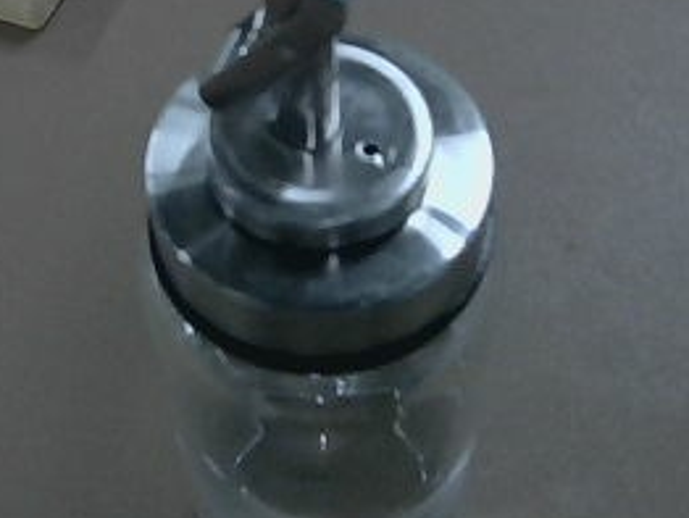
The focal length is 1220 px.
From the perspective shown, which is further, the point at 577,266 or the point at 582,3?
the point at 582,3

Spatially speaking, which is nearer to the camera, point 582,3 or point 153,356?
point 153,356

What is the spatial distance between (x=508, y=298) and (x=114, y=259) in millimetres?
115

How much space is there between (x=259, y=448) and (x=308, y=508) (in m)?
0.022

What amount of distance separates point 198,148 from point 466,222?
0.134 ft

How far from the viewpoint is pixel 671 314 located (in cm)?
34.9

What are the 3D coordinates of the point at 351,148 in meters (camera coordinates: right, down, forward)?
(0.001, -0.016, 0.171)

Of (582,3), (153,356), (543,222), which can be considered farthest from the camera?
(582,3)

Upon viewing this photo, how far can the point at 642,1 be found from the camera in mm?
406

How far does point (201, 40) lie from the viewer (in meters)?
0.396

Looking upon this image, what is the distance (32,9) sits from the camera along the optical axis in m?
0.389

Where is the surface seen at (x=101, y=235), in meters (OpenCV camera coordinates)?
(-0.072, -0.007, 0.358)

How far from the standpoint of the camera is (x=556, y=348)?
1.124 ft

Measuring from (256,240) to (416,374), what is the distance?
3.8cm

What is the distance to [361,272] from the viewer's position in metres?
0.173

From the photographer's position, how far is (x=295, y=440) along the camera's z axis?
0.677ft

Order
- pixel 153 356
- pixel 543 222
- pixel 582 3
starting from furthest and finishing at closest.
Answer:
pixel 582 3 > pixel 543 222 > pixel 153 356

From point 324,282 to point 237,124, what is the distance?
0.084 feet

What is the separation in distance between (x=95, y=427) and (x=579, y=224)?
0.496 ft

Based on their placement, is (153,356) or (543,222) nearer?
(153,356)

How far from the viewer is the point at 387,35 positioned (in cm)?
39.7

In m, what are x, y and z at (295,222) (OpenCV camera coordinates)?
(-0.007, -0.005, 0.168)

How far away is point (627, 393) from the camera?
0.336 m
